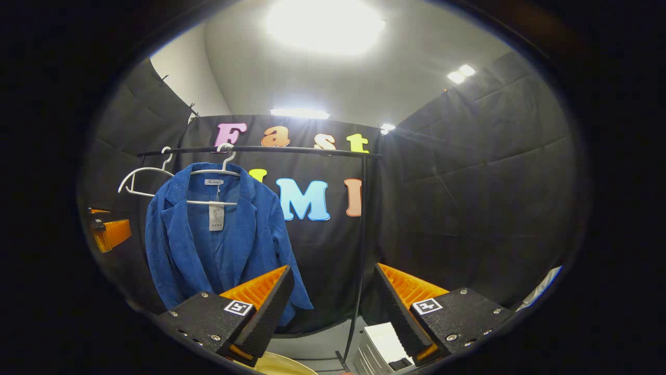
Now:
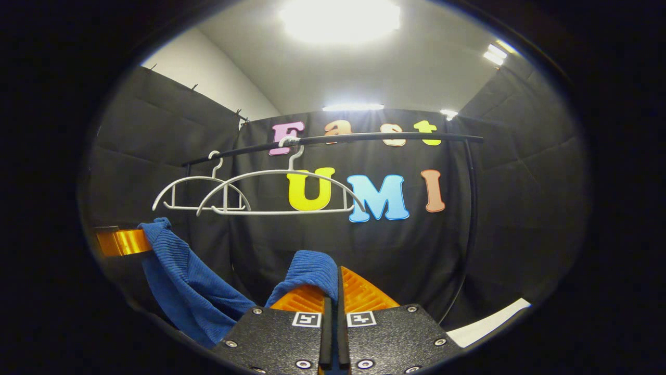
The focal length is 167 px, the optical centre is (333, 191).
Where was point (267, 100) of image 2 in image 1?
[222, 98]
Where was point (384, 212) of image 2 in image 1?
[307, 213]
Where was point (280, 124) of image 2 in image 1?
[225, 123]
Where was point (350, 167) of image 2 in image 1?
[281, 171]
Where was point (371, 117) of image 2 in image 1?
[309, 126]
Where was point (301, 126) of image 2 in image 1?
[243, 127]
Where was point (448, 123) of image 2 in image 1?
[381, 137]
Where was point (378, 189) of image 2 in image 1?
[303, 192]
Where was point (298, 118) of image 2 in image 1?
[243, 119]
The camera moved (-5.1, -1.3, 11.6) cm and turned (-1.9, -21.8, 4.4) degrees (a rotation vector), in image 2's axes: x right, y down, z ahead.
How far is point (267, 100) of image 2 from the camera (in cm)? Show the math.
In image 1: (222, 98)
Lens distortion: too large to triangulate
Estimated depth: about 207.0 cm
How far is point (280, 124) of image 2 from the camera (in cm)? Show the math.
In image 1: (225, 123)
Lens distortion: too large to triangulate
Estimated depth: about 122.6 cm
